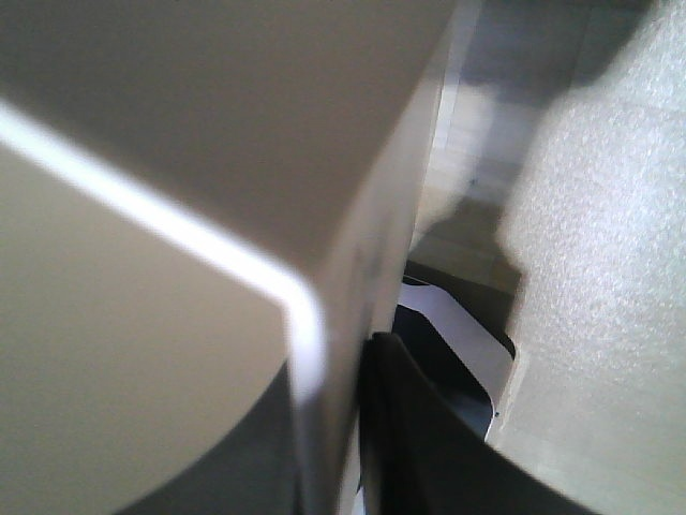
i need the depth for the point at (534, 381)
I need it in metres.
0.849 m
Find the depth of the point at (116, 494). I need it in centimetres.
19.8 cm
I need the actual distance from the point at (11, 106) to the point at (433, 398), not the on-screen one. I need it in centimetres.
7.7 cm
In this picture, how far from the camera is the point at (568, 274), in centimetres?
75.9 cm
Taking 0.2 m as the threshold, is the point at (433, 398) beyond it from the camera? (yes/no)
No
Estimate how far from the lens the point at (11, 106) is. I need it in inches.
2.9 in
